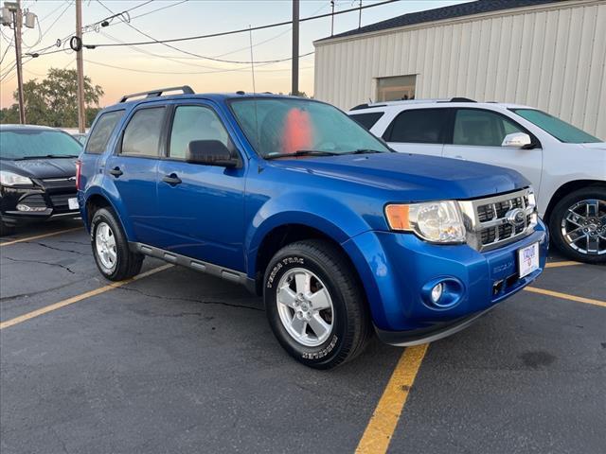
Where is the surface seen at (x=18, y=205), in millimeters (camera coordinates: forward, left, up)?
(6867, 4004, 300)

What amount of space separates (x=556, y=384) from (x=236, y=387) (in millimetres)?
1888

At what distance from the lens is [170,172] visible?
12.8 feet

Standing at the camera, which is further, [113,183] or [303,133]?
[113,183]

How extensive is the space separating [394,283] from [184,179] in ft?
6.42

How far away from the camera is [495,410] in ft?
8.55

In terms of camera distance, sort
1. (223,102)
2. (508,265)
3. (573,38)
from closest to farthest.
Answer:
(508,265) < (223,102) < (573,38)

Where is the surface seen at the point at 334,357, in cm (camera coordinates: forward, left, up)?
(290, -19, -77)

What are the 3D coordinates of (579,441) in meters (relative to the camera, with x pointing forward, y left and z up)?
(2.34, -1.33, -1.03)

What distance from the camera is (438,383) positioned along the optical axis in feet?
9.58

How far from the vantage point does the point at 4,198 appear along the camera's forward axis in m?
6.87

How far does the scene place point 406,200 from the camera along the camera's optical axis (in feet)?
8.56

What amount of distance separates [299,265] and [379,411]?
94 cm

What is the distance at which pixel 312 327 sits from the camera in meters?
3.04

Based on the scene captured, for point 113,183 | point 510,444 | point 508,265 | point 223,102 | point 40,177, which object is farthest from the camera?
point 40,177

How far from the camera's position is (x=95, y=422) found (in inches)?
102

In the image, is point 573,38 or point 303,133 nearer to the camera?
point 303,133

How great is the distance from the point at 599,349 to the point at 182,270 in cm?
398

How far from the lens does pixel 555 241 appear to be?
5.59m

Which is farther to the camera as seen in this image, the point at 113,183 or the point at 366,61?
the point at 366,61

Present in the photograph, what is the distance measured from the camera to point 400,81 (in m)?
13.3

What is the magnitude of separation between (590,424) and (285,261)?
1846 millimetres

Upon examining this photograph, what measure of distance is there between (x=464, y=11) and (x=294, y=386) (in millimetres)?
12141
